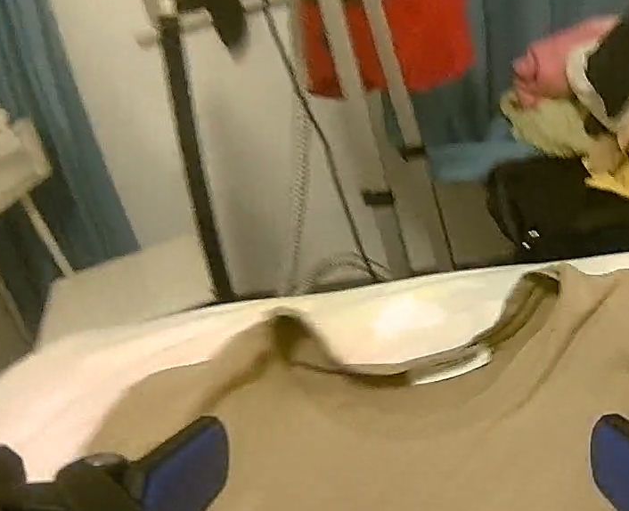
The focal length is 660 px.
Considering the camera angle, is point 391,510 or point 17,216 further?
point 17,216

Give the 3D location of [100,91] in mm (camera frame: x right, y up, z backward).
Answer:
(-610, 457, -1754)

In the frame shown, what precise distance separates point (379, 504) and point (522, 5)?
4.044 ft

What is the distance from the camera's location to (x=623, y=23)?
0.950 metres

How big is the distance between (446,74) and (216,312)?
685mm

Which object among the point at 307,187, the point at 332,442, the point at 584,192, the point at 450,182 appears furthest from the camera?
the point at 307,187

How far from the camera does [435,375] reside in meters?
0.425

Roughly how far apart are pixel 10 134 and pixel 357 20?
3.278 ft

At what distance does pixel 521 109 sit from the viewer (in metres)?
1.215

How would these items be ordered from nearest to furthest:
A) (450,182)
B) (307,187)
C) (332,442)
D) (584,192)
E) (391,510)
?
(391,510)
(332,442)
(584,192)
(450,182)
(307,187)

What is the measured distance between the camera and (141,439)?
16.56 inches

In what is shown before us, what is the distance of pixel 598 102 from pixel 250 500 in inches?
37.31

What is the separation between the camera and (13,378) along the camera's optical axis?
0.582 meters

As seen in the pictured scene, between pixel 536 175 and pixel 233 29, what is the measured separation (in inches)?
33.67

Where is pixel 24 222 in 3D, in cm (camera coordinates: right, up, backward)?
(-86.2, 10.0, -182.5)

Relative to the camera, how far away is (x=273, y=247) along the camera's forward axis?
178.2 cm

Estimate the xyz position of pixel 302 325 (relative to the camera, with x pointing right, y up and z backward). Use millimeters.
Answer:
(-9, -48, -455)

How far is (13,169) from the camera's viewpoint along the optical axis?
156.8 cm

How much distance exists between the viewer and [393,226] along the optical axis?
1.057 metres

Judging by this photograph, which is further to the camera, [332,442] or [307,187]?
[307,187]

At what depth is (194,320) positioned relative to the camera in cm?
56.7

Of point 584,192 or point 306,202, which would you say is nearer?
point 584,192

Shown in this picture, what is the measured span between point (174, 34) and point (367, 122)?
35.6cm
